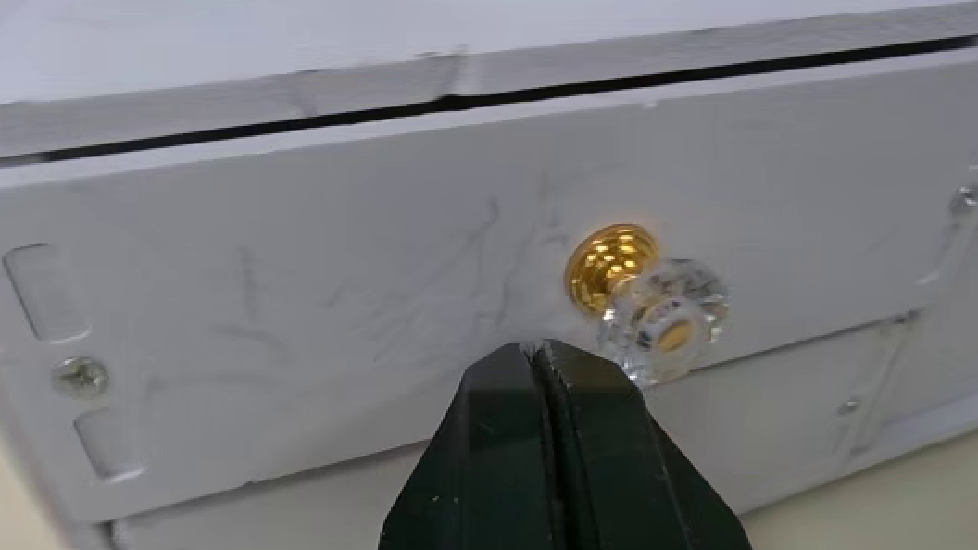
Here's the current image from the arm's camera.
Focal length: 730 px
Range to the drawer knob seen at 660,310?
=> Relative to the camera, the drawer knob seen at 660,310 sits at a depth of 9.4cm.
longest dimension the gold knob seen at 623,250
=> Lengthwise, the gold knob seen at 623,250 comes in at around 1.3cm.
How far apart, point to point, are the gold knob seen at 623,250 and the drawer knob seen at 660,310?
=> The 3D distance between the gold knob seen at 623,250 and the drawer knob seen at 660,310 comes to 0.9cm.
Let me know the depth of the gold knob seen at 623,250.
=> The gold knob seen at 623,250 has a depth from the camera of 9.2cm.
